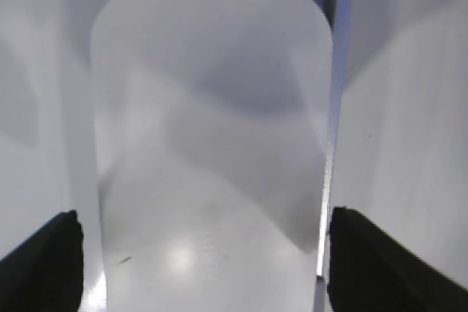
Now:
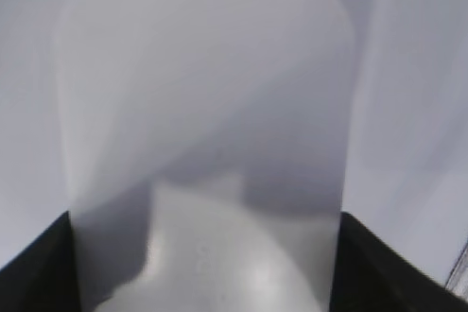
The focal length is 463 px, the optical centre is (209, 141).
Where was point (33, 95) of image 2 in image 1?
out of view
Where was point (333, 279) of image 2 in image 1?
on the gripper
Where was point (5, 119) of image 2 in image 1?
out of view
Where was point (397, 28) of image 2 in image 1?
out of view
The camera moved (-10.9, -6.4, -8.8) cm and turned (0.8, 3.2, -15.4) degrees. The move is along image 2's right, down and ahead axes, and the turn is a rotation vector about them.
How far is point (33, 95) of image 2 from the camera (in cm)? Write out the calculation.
Same point in image 1: out of view, so can't triangulate
Depth by eye ≈ 21.8 cm
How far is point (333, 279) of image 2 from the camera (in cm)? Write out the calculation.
Same point in image 1: it moves with the camera, so can't triangulate
Depth by eye ≈ 10.8 cm
